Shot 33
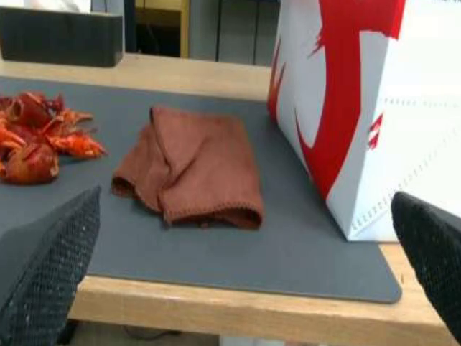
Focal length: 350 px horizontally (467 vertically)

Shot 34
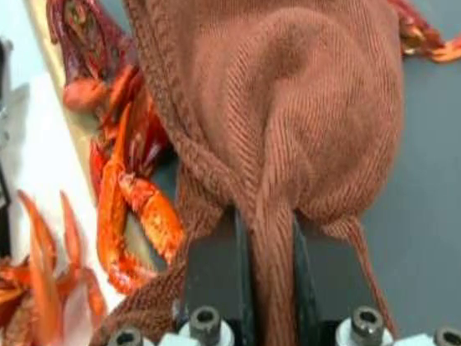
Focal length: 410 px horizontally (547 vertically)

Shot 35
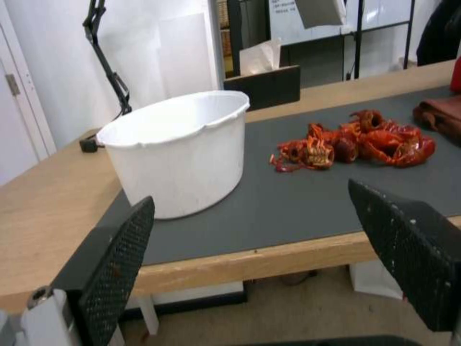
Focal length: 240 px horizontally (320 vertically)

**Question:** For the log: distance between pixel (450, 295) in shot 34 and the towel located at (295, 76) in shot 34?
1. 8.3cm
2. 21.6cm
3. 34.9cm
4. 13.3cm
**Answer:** 1. 8.3cm

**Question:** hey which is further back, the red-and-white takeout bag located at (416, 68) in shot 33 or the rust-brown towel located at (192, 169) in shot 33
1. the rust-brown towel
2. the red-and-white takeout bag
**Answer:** 1. the rust-brown towel

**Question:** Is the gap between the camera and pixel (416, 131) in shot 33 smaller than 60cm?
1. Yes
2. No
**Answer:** 1. Yes

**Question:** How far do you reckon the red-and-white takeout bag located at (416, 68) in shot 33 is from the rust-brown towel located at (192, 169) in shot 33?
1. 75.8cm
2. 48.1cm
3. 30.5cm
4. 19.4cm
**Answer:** 4. 19.4cm

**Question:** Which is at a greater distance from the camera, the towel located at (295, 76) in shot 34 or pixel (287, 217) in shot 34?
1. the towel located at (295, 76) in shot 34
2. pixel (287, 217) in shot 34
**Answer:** 1. the towel located at (295, 76) in shot 34

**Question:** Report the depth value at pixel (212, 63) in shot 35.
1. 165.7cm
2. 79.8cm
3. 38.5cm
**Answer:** 2. 79.8cm

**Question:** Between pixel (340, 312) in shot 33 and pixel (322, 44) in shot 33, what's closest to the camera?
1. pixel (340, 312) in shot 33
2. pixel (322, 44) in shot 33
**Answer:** 1. pixel (340, 312) in shot 33

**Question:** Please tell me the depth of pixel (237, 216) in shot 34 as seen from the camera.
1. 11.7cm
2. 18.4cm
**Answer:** 1. 11.7cm

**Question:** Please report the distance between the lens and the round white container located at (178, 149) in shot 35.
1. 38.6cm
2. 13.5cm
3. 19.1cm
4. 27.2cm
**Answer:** 4. 27.2cm

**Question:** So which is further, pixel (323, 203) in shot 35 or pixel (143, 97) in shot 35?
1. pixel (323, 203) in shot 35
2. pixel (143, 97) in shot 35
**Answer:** 2. pixel (143, 97) in shot 35

